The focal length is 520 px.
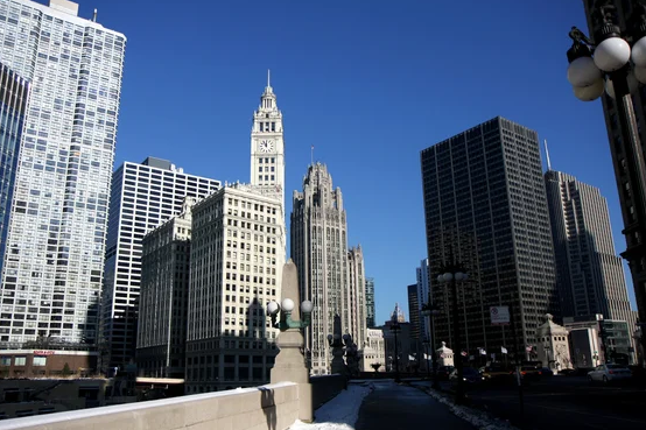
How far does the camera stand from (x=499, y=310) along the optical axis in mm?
20809

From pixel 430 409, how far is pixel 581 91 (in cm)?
1621

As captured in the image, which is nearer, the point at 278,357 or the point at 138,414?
the point at 138,414

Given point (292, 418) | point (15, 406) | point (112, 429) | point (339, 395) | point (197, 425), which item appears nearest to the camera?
point (112, 429)

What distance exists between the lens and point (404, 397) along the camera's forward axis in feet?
95.0

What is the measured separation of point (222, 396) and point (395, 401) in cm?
1857

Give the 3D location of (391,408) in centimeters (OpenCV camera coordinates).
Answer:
(292, 830, 2240)

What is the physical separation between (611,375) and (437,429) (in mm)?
28471

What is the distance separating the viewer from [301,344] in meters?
19.2

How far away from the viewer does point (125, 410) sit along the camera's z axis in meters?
6.52

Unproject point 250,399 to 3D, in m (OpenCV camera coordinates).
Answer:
(-1.56, 3.94, 11.14)

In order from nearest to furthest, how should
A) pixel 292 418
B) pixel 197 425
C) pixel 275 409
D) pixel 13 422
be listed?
pixel 13 422
pixel 197 425
pixel 275 409
pixel 292 418

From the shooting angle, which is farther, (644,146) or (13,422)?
(644,146)

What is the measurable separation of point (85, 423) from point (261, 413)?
679 cm

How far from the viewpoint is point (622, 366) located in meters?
40.4

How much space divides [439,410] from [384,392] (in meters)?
14.6

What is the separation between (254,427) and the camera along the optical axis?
445 inches

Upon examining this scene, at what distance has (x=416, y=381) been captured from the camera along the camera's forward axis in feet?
202

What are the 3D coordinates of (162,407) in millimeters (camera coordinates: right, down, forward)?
(-2261, 2713, 7336)

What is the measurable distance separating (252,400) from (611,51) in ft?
30.8

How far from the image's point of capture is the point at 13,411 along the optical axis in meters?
76.1

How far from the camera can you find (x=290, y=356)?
734 inches

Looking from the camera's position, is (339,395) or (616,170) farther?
(616,170)
